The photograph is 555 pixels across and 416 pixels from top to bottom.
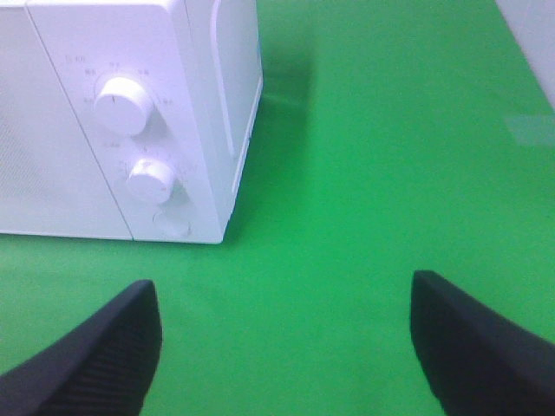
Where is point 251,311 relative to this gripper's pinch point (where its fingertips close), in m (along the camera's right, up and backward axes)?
(-0.025, -0.079, -0.278)

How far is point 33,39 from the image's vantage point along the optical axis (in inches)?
11.29

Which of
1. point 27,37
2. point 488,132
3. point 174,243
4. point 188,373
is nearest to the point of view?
point 27,37

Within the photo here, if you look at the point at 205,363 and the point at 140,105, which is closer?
the point at 140,105

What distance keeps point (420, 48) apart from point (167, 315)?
1.936ft

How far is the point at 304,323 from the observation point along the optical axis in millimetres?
390

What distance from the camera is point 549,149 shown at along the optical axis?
0.557 meters

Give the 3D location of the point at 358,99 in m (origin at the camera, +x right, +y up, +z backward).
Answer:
(0.117, 0.133, -0.627)

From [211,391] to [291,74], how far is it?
0.472 metres

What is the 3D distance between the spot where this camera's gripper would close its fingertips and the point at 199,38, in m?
0.248

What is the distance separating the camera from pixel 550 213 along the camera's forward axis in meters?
0.486

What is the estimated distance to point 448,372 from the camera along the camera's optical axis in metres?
0.103

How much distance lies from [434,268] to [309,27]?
51.2cm

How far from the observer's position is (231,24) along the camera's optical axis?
39.2 centimetres

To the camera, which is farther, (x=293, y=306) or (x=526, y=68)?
(x=526, y=68)

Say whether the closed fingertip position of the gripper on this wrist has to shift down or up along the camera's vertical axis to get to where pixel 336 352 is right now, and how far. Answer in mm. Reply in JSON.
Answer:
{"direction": "down", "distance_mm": 107}

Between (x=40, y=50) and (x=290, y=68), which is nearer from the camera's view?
(x=40, y=50)

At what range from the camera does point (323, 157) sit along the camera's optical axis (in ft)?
1.772

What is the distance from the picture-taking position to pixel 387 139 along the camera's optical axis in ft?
1.858

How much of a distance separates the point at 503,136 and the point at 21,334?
0.610 metres

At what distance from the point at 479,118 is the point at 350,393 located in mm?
423

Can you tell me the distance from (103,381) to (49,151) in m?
0.304

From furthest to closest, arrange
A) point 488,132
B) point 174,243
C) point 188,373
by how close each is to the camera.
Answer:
1. point 488,132
2. point 174,243
3. point 188,373

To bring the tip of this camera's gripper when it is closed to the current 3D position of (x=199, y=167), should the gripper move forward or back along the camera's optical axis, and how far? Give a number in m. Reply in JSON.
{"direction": "forward", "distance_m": 0.229}

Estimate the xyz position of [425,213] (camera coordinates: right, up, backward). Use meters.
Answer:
(0.163, -0.025, -0.482)

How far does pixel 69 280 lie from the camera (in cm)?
41.8

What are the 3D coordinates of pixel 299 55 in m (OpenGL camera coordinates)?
(0.036, 0.222, -0.710)
